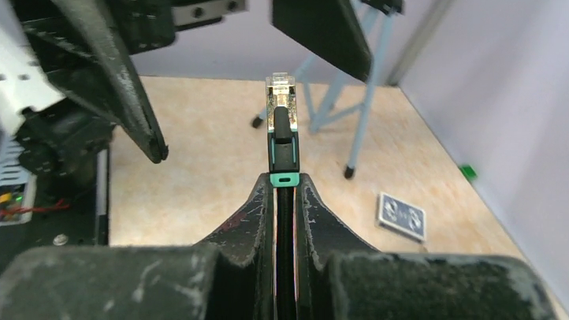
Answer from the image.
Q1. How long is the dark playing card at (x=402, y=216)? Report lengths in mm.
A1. about 94 mm

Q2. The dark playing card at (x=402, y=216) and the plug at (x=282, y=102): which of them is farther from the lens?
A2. the dark playing card

